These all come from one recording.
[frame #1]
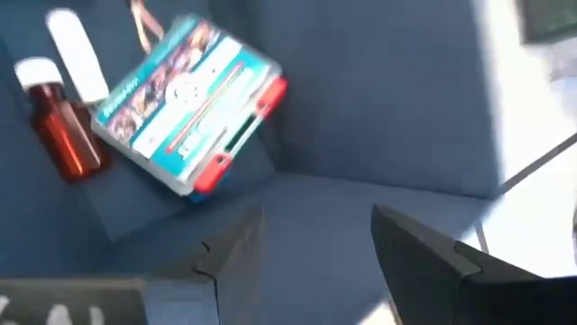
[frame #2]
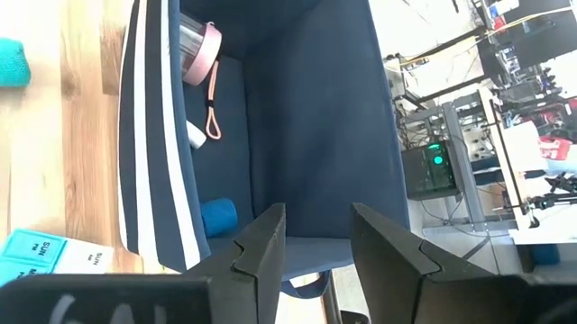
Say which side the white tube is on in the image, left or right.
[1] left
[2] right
[1] left
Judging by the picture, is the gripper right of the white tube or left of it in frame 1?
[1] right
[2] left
[1] right
